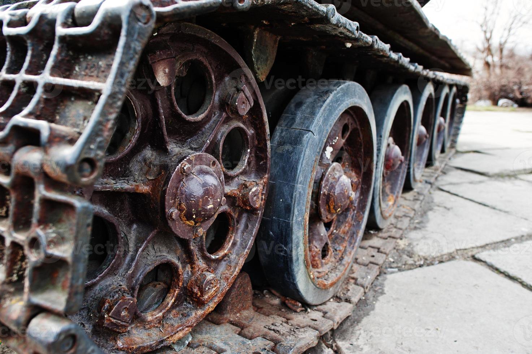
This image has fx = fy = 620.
camera-to-road wheel with rubber tire at (318,191) distance: 2.13 meters
the black rubber tire at (298,185) actual length: 0.68 meters
the road wheel with rubber tire at (318,191) maximum length: 0.74 meters
